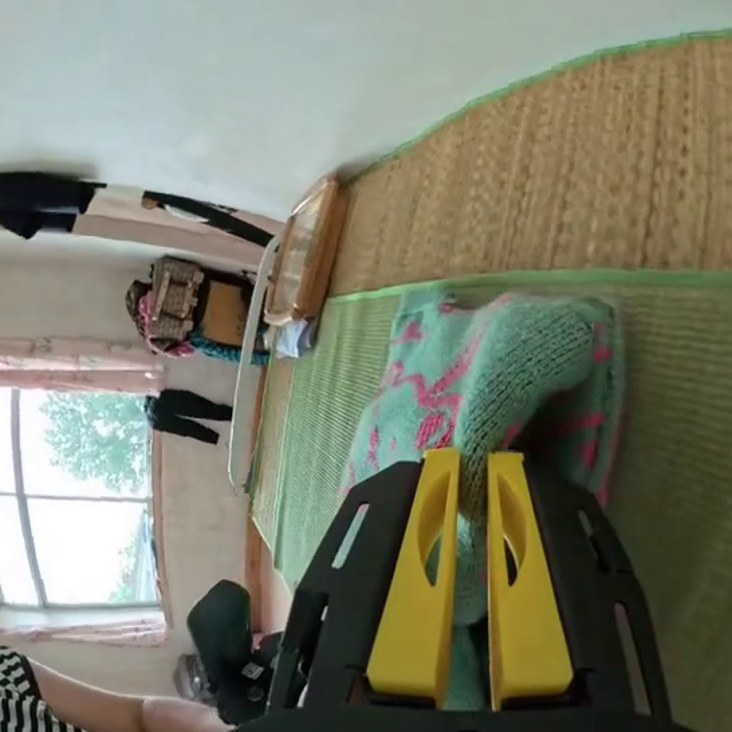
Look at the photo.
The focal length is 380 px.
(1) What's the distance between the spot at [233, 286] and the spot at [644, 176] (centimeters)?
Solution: Roughly 265.1cm
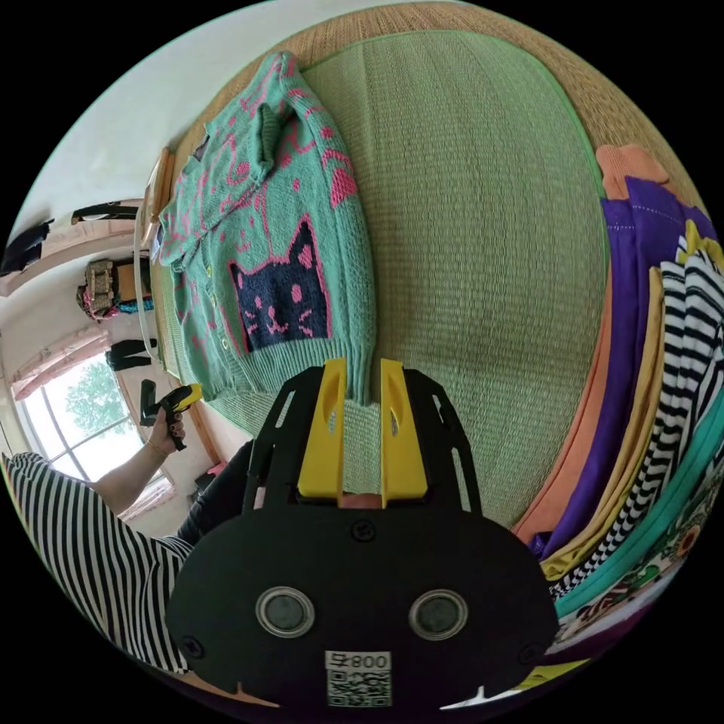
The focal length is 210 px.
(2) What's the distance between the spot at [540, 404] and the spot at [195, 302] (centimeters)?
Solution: Roughly 58.8cm
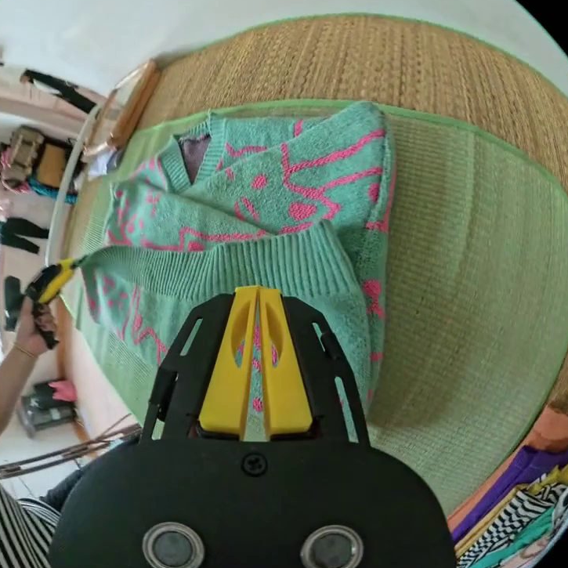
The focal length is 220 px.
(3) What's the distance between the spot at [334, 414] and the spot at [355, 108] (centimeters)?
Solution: Roughly 27.4cm
